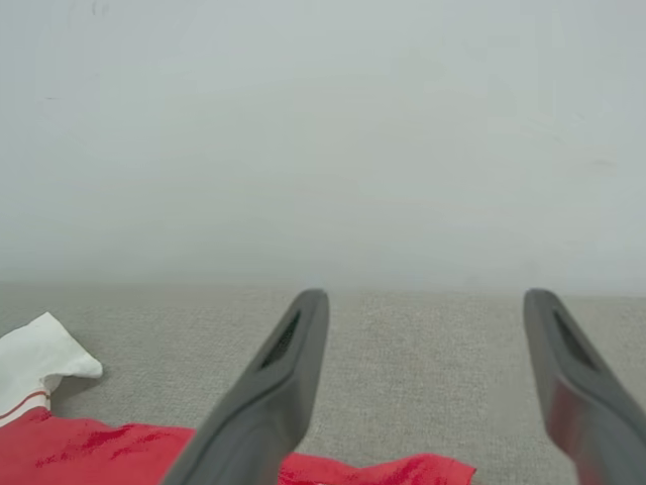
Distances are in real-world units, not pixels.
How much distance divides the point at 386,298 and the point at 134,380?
21.4 centimetres

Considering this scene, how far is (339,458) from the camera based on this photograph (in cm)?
28.7

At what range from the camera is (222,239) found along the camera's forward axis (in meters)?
0.69

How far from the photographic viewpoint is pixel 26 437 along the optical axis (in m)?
0.34

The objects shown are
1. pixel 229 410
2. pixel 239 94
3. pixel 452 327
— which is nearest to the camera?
pixel 229 410

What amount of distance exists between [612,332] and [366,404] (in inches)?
8.07

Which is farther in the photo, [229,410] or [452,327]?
[452,327]

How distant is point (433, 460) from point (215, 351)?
0.701 ft

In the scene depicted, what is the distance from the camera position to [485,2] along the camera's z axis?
479 mm

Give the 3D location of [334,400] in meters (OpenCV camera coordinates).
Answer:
(0.008, 0.107, 0.332)

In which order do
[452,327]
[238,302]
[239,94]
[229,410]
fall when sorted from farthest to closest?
[239,94] > [238,302] > [452,327] > [229,410]

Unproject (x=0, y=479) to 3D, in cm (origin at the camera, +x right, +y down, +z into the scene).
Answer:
(-19.0, 14.1, 31.7)

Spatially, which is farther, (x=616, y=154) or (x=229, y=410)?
(x=616, y=154)

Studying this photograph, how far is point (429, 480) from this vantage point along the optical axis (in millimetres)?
247

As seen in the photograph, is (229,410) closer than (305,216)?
Yes

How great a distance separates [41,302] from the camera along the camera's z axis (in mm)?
547

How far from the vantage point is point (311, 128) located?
1.934 ft

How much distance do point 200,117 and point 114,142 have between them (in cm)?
12.6

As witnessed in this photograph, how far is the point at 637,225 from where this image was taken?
1.714 feet

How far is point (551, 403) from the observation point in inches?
3.03

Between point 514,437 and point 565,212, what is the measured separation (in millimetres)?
350

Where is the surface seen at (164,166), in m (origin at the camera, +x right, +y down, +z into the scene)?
(-0.194, -0.094, 0.670)

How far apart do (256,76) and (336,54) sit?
3.76 inches
